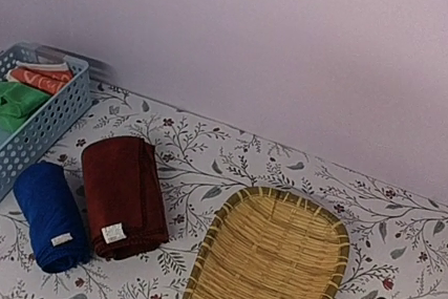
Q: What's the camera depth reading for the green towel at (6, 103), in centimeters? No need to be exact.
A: 51 centimeters.
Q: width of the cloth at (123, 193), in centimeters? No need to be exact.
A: 9 centimeters.
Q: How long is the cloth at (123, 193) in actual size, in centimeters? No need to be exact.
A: 15 centimeters.
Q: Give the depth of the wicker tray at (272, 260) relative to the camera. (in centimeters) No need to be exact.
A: 42 centimeters.
